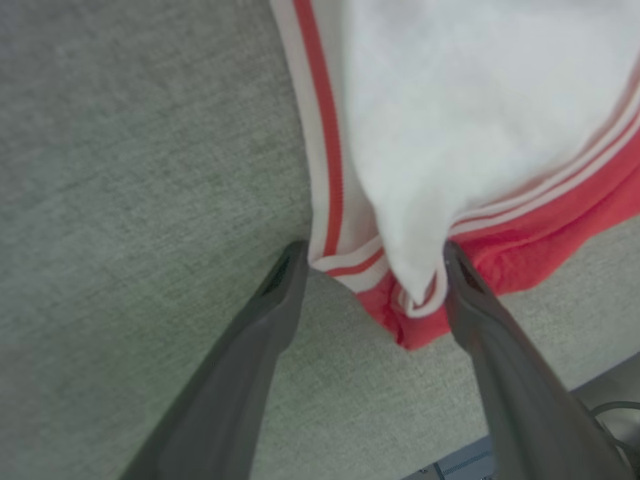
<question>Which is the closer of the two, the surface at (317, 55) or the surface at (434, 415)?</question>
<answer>the surface at (317, 55)</answer>
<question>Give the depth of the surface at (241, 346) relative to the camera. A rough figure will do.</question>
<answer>71 millimeters</answer>
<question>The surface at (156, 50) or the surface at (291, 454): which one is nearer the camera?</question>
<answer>the surface at (156, 50)</answer>
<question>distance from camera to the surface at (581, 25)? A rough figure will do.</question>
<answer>61 millimeters</answer>
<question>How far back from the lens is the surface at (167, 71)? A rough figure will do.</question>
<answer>66 millimeters</answer>
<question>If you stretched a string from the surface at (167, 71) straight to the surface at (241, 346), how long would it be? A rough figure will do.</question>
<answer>58 millimeters</answer>
